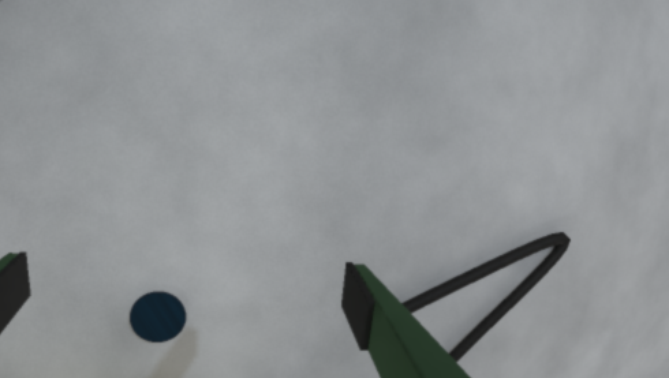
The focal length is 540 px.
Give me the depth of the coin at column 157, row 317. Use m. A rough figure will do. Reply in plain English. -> The estimated depth of the coin at column 157, row 317 from the camera is 0.21 m.
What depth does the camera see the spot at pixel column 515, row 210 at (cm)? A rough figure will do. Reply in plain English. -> The spot at pixel column 515, row 210 sits 27 cm from the camera.
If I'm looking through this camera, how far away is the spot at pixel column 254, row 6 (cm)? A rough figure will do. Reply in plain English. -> The spot at pixel column 254, row 6 has a depth from the camera of 20 cm.
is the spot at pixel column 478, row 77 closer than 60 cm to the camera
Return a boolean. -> True
